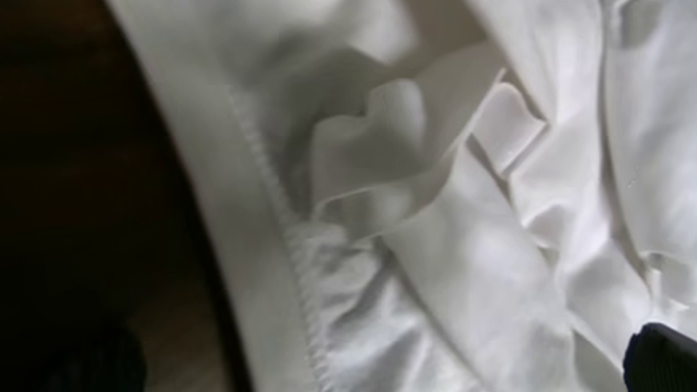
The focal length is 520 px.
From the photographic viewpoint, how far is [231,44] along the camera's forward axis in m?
0.114

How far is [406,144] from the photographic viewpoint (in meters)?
0.113

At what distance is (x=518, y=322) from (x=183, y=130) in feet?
0.316

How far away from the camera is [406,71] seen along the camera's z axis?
0.138 meters

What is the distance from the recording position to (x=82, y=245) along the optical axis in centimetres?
9.7

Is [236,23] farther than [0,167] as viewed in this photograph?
Yes

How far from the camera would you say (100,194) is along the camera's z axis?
0.099 meters

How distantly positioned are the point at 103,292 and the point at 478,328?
8.5 cm

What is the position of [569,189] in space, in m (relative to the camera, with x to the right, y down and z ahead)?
(0.069, -0.002, 0.158)

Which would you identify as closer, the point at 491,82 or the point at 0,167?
the point at 0,167

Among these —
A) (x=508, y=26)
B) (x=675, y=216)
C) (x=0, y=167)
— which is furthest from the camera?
(x=675, y=216)

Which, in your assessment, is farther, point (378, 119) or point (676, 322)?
point (676, 322)

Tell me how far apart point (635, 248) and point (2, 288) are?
0.613 ft

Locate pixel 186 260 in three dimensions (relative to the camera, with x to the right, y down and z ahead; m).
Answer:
(-0.032, 0.013, 0.108)

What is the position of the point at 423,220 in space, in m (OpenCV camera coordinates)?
(0.018, 0.006, 0.122)

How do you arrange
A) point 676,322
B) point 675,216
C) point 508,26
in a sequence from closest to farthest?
point 508,26, point 675,216, point 676,322

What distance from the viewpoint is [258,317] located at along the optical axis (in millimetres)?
114

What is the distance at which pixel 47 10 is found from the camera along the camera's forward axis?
0.094m

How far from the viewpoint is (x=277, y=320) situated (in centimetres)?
11.7

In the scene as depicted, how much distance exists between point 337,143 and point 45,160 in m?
0.055

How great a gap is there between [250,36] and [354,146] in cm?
3.4

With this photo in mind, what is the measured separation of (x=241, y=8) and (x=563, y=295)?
4.79 inches

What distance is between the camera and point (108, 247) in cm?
10.0
